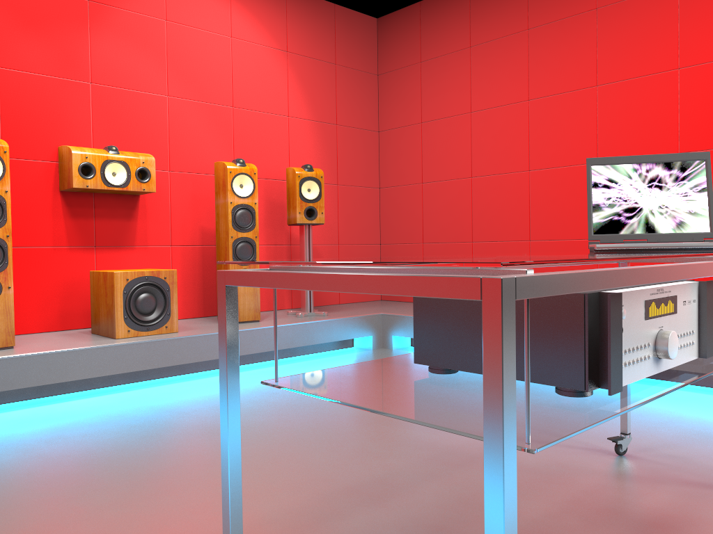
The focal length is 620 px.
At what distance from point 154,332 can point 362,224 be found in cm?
237

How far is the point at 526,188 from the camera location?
4.42m

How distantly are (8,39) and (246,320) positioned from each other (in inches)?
82.6

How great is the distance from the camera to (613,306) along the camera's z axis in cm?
86

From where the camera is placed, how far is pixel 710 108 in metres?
3.54

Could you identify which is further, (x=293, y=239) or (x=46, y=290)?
(x=293, y=239)

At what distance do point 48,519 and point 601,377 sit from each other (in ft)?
4.86

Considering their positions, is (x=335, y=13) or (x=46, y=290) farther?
(x=335, y=13)

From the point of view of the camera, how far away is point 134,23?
3949 mm

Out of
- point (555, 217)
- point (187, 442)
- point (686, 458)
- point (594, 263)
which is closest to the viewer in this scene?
point (594, 263)

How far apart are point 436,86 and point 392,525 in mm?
4060

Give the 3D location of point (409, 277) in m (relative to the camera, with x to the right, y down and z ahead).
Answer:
(0.06, 0.01, 0.71)

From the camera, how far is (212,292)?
4352mm

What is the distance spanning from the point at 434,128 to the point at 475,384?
4.24 m

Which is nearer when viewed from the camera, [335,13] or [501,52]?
[501,52]

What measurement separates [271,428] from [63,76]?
256 cm

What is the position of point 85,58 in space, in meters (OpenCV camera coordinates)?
(-1.64, -1.26, 3.74)

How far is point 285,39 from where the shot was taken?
15.7 feet

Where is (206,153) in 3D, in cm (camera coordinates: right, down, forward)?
(-105, -79, 431)

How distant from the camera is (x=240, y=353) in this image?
3.60 metres

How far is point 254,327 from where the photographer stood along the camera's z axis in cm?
366

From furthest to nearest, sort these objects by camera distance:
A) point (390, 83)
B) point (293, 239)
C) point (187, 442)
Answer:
1. point (390, 83)
2. point (293, 239)
3. point (187, 442)

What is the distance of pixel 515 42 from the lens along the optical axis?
4.45m
